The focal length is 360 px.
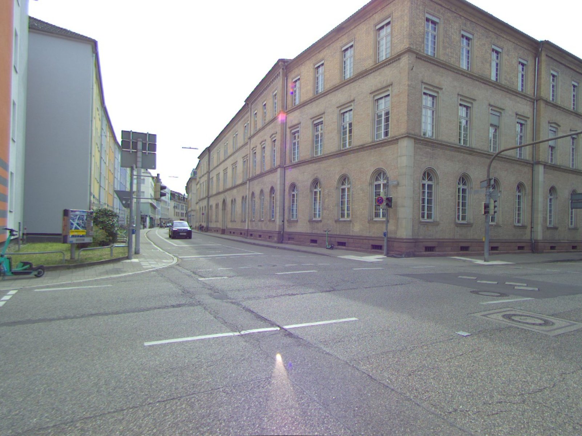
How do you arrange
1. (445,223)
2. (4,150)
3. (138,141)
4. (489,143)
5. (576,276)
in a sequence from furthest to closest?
(489,143)
(445,223)
(138,141)
(4,150)
(576,276)

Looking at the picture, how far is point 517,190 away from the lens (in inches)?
958

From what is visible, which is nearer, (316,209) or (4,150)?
(4,150)

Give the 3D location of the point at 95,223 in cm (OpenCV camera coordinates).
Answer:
(-920, 24, 1676)

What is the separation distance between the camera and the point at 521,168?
24118 mm

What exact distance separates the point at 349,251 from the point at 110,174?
39.2 metres

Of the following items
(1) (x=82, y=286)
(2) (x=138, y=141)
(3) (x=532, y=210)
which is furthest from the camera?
(3) (x=532, y=210)

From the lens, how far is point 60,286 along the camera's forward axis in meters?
7.93

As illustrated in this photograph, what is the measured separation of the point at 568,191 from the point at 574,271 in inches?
663

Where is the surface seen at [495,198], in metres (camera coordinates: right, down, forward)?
(12.90, -1.19, 22.70)

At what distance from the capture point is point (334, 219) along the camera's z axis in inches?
897

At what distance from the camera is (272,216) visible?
29712 mm

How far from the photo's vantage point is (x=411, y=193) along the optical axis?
1848 cm

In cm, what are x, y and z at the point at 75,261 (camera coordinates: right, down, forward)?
(-673, 130, 1109)

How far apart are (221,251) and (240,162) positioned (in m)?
24.8

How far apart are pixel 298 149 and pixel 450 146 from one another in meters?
10.6

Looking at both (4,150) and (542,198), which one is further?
(542,198)

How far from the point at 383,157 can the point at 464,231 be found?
21.6 ft

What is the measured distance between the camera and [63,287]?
786 centimetres

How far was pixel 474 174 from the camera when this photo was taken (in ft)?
70.2

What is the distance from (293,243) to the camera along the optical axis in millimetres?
24824

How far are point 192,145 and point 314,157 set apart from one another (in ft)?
55.0

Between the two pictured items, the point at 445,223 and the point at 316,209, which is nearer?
the point at 445,223
